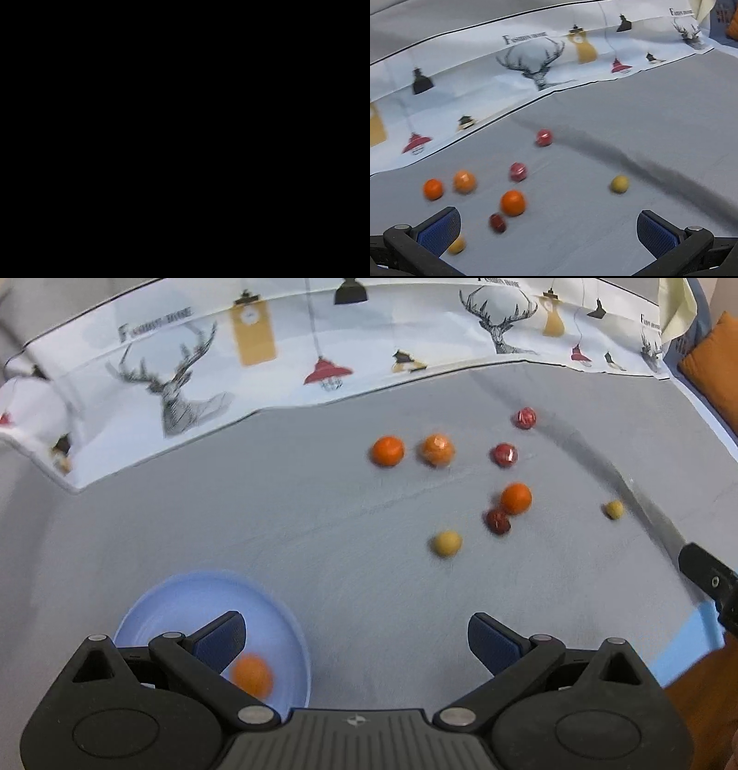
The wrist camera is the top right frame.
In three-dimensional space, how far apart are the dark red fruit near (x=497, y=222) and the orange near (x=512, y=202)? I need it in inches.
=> That's roughly 1.4 in.
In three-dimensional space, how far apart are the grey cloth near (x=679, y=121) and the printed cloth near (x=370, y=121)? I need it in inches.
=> That's roughly 28.5 in.
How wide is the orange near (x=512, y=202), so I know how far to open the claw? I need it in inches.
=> 1.5 in
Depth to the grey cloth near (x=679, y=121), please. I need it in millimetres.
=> It's about 510 mm away.
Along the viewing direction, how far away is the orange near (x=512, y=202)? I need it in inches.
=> Somewhere near 15.1 in.
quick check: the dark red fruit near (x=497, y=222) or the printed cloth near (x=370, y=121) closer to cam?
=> The dark red fruit is the nearer one.
